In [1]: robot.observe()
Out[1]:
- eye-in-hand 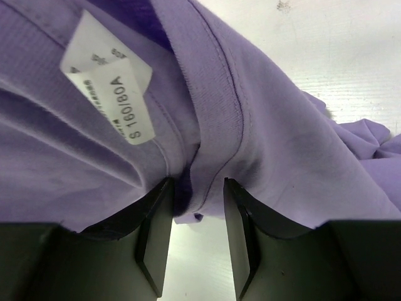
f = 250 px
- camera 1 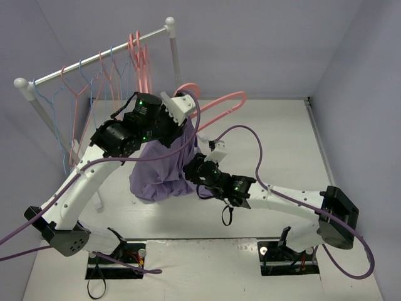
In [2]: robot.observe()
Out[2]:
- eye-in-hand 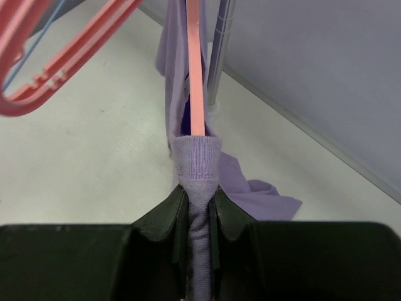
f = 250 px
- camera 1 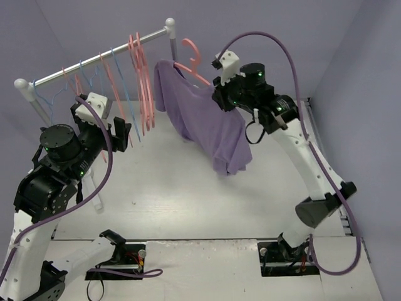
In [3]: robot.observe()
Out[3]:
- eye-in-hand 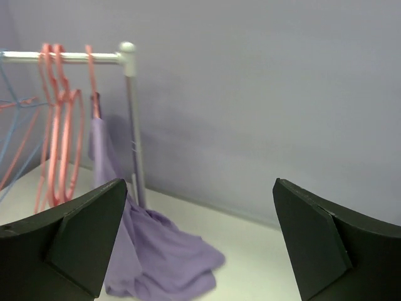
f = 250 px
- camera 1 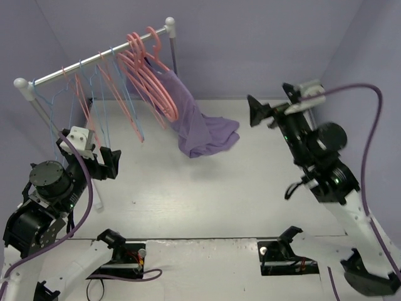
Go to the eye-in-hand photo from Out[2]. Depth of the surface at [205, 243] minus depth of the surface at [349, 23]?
-11.2 inches
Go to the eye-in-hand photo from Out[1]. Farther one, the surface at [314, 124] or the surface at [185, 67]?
The surface at [314, 124]
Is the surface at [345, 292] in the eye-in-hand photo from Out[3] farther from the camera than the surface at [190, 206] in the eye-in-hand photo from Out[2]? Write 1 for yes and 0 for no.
0
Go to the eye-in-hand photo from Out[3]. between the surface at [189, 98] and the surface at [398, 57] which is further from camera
The surface at [189, 98]
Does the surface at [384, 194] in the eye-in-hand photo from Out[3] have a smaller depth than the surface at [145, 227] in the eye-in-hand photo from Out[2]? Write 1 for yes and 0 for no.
0
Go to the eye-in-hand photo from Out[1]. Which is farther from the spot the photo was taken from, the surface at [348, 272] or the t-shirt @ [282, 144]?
The t-shirt @ [282, 144]
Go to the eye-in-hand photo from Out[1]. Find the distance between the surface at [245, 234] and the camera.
3.2 inches
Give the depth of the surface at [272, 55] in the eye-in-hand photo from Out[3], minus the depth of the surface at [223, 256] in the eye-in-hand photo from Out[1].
10.0 inches
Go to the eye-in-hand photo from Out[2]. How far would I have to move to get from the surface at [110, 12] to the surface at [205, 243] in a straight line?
12.2 inches
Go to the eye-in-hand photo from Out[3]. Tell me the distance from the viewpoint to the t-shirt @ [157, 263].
24.5 inches
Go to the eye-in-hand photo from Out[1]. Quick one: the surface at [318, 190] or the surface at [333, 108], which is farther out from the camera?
The surface at [333, 108]
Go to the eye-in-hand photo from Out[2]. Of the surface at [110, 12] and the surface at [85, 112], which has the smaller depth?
The surface at [110, 12]
